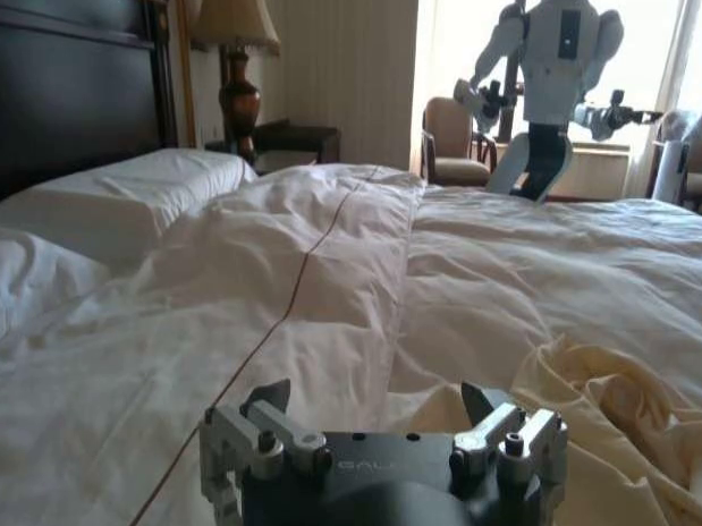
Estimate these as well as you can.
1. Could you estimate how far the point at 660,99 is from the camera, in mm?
3717 mm.
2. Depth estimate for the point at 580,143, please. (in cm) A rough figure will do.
401 cm.
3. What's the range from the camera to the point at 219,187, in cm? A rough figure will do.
123 cm.
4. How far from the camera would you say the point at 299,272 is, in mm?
623 mm.
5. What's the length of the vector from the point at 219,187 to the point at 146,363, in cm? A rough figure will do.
86 cm.
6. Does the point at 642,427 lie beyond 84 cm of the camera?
No.
